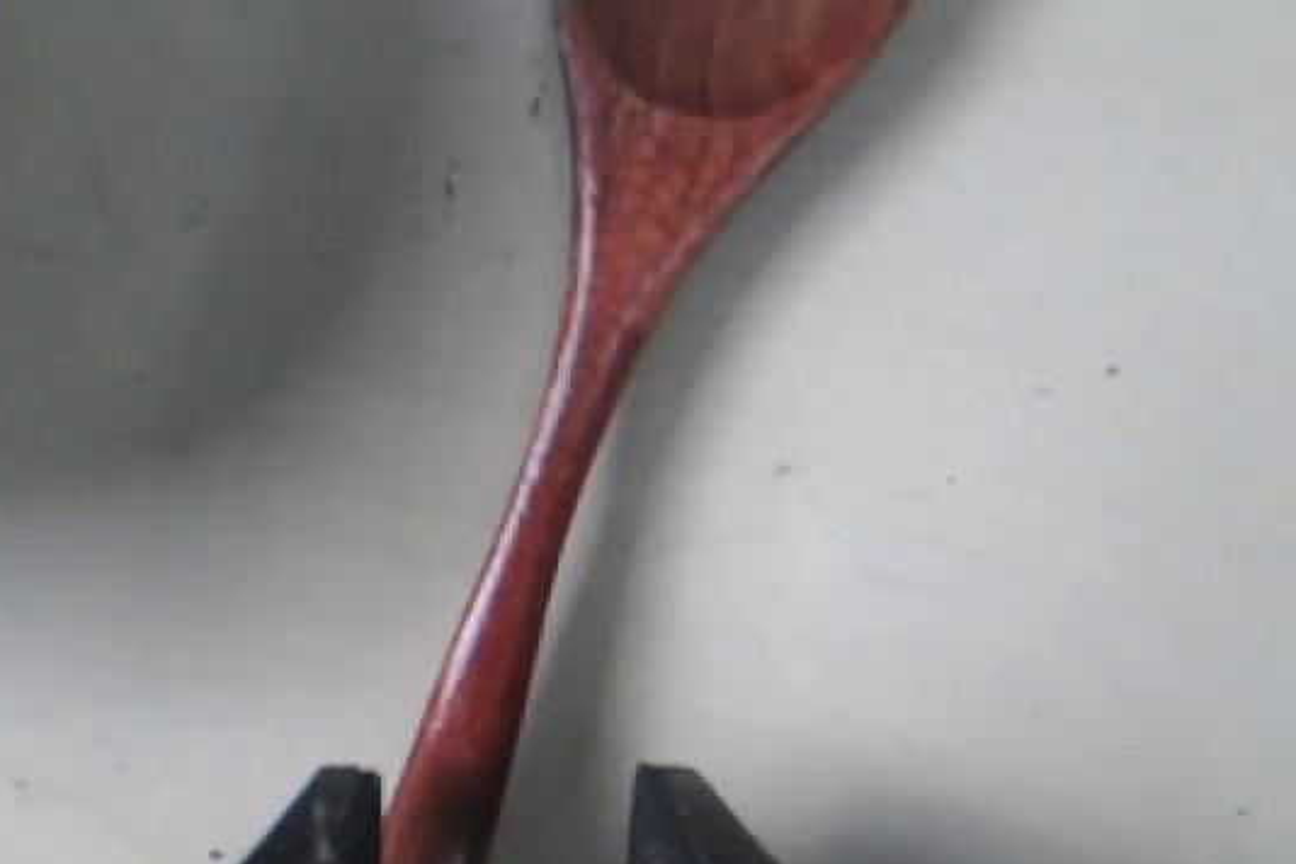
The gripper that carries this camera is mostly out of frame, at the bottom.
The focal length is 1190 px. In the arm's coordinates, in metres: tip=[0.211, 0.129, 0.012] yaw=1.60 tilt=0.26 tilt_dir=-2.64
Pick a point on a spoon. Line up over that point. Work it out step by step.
Spoon: pixel (590, 365)
Where the gripper would land: (534, 767)
Error right in the image ≈ 0.006 m
Error up in the image ≈ 0.048 m
Image right, in the arm's axes = (cos(yaw), sin(yaw)) = (cos(1.60), sin(1.60)) = (-0.029, 1.000)
Image up, in the arm's axes = (-sin(yaw), cos(yaw)) = (-1.000, -0.029)
Move = error right * image right + error up * image up = 0.006 * (-0.029, 1.000) + 0.048 * (-1.000, -0.029) = (-0.048, 0.005) m
New position = tip + move = (0.211, 0.129) + (-0.048, 0.005) = (0.163, 0.134) m
Length of the move = sqrt((-0.048)^2 + 0.005^2) = 0.048 m
Lined up already (within 0.02 m)? 0.048 >= 0.02, so no
